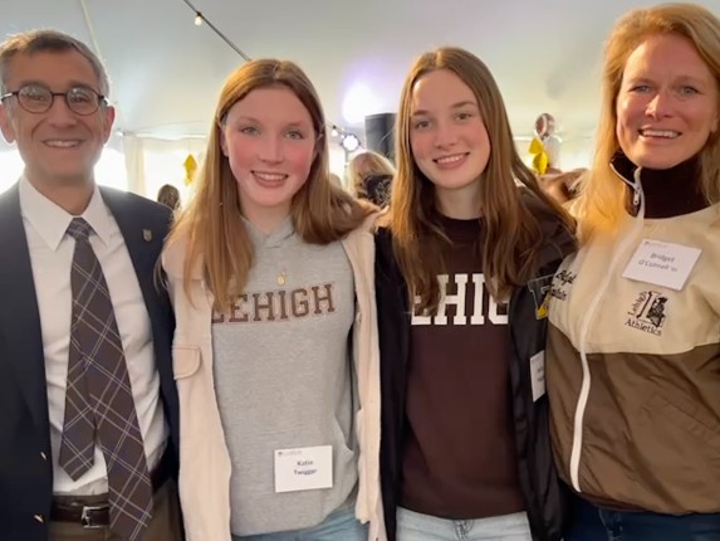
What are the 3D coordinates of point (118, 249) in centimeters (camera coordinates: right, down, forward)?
(-53, -5, 145)

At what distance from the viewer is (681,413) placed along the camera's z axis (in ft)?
4.04

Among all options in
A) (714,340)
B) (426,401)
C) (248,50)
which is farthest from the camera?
(248,50)

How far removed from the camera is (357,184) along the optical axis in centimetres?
370

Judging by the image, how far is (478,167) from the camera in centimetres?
149

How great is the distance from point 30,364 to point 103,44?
502 cm

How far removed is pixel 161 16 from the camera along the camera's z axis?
5.33m

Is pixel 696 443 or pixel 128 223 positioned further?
pixel 128 223

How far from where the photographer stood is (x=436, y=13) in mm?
5523

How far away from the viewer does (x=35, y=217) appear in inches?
53.6

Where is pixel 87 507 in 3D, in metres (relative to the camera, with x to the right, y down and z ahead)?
(-0.54, 0.47, 1.31)

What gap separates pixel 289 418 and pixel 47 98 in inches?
33.2

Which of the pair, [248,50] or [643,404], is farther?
[248,50]

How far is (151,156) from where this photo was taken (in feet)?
27.1

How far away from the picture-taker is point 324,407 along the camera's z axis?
1431 millimetres

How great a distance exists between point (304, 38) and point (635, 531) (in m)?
5.32

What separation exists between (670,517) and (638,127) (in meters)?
0.76

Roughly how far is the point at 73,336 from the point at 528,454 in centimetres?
97

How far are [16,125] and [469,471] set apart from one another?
1210mm

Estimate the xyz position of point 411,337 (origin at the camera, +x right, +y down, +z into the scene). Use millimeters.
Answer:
(116, 151, 1485)

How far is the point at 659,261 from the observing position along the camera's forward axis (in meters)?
1.28

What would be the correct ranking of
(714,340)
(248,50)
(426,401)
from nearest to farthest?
(714,340)
(426,401)
(248,50)

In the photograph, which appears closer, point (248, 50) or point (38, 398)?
point (38, 398)
